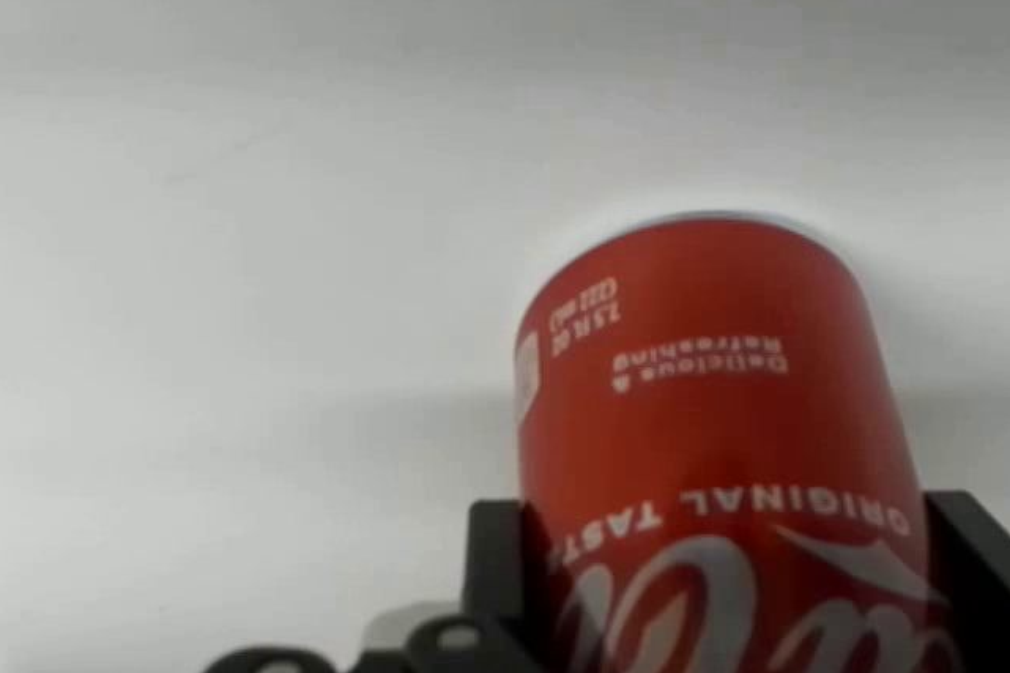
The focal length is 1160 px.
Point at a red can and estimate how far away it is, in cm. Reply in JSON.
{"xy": [720, 486], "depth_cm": 14.2}
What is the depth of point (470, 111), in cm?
15.4
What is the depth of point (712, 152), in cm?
15.9
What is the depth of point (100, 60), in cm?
14.8
